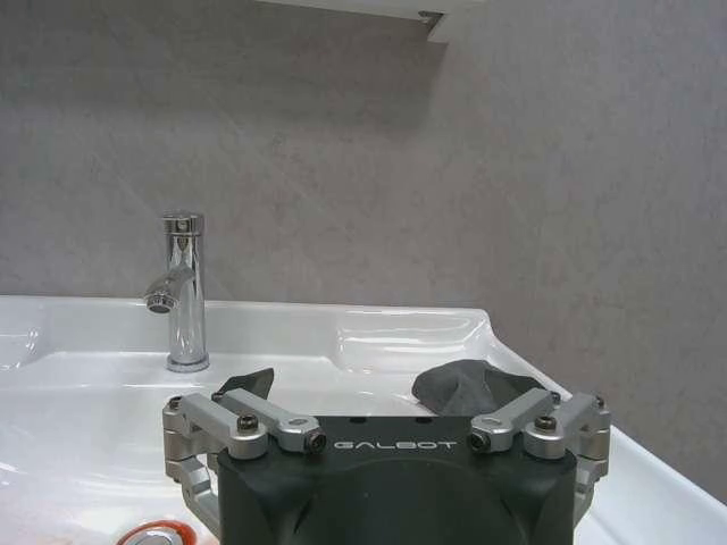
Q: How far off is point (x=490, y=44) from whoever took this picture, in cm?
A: Point (x=490, y=44) has a depth from the camera of 59.7cm.
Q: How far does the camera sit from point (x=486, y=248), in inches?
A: Point (x=486, y=248) lies at roughly 25.5in from the camera.
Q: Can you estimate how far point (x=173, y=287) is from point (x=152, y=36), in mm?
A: The distance of point (x=152, y=36) from point (x=173, y=287) is about 327mm.
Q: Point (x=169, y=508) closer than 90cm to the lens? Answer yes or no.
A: yes
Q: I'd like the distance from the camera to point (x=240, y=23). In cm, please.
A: Along the camera's viewing axis, point (x=240, y=23) is 54.8cm out.
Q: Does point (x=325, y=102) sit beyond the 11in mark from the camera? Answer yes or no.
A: yes
